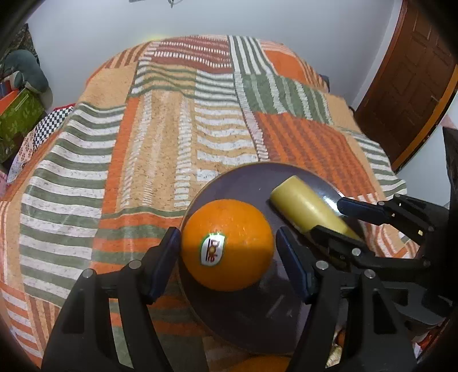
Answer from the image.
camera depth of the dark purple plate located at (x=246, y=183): 17cm.
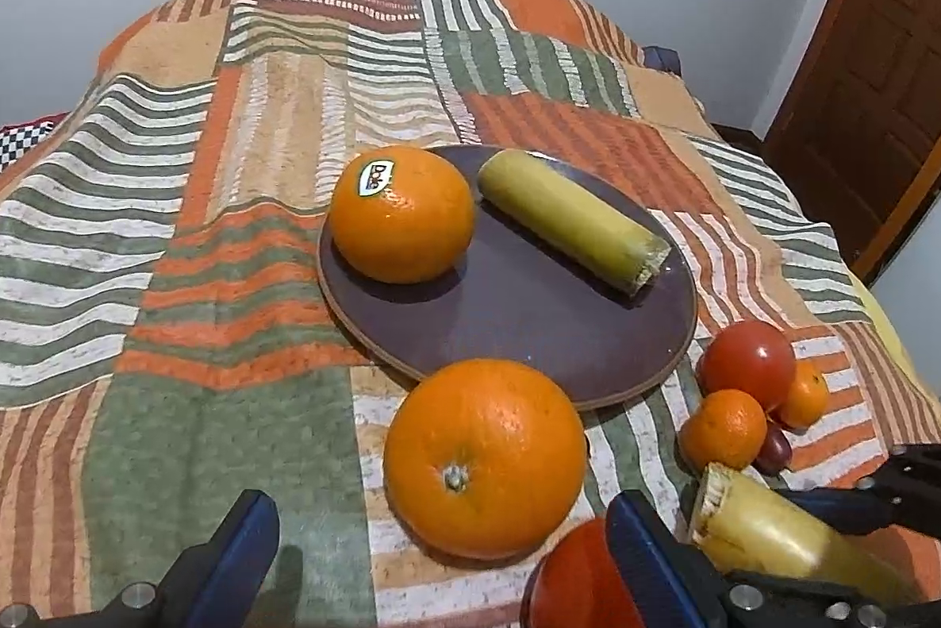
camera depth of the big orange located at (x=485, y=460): 13cm.
